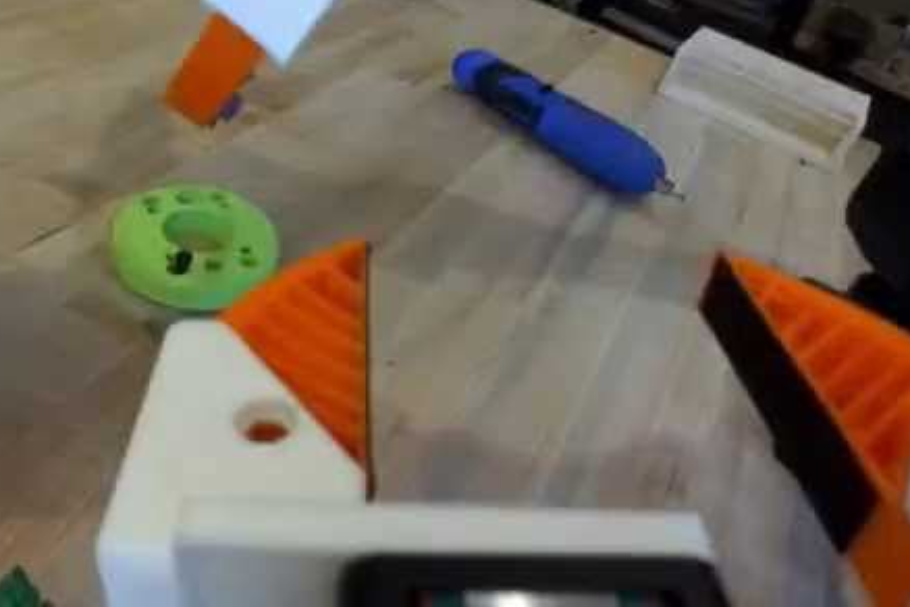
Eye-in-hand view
Width across the blue screwdriver, please. I need it in cm. Number only.
4
How far from the camera would you say the lime-green disc is? I need it in cm. Number only.
42
What is the longest dimension of the blue screwdriver? I need it in cm. Number only.
22
